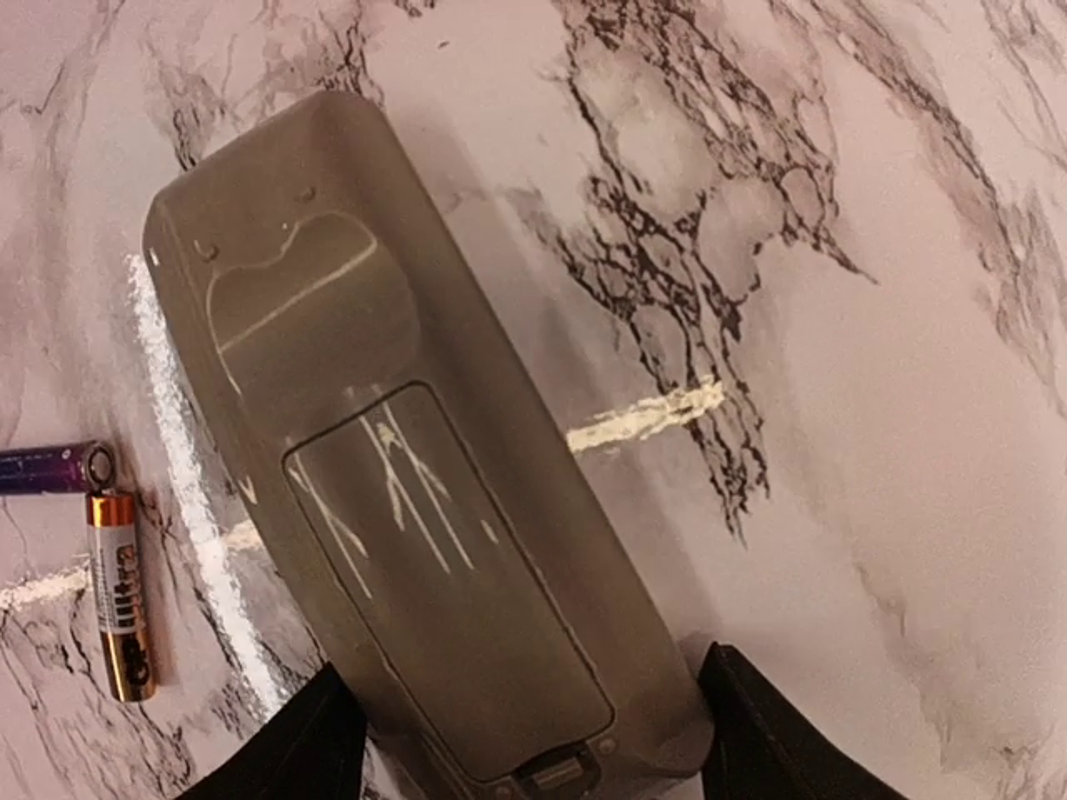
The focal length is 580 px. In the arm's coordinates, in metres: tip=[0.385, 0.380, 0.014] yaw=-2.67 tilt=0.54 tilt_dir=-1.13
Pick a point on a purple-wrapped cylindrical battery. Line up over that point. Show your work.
Purple-wrapped cylindrical battery: at (69, 467)
Spot straight below the gripper: (533, 683)
Error right in the image ~ -0.090 m
Error up in the image ~ 0.037 m
Image right, in the arm's axes = (cos(yaw), sin(yaw)) = (cos(-2.67), sin(-2.67)) = (-0.891, -0.454)
Image up, in the arm's axes = (-sin(yaw), cos(yaw)) = (0.454, -0.891)
Move = error right * image right + error up * image up = -0.090 * (-0.891, -0.454) + 0.037 * (0.454, -0.891) = (0.097, 0.008) m
Target = tip + move = (0.385, 0.380) + (0.097, 0.008) = (0.482, 0.388) m
Length of the move = sqrt(0.097**2 + 0.008**2) = 0.097 m
Lined up already (within 0.02 m)? 0.097 >= 0.02, so no
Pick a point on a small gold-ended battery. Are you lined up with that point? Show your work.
Small gold-ended battery: at (112, 512)
Spot straight below the gripper: (533, 683)
Error right in the image ~ -0.080 m
Error up in the image ~ 0.028 m
Image right, in the arm's axes = (cos(yaw), sin(yaw)) = (cos(-2.67), sin(-2.67)) = (-0.891, -0.454)
Image up, in the arm's axes = (-sin(yaw), cos(yaw)) = (0.454, -0.891)
Move = error right * image right + error up * image up = -0.080 * (-0.891, -0.454) + 0.028 * (0.454, -0.891) = (0.084, 0.011) m
Target = tip + move = (0.385, 0.380) + (0.084, 0.011) = (0.469, 0.391) m
Length of the move = sqrt(0.084**2 + 0.011**2) = 0.085 m
Lined up (within 0.02 m)? 0.085 >= 0.02, so no
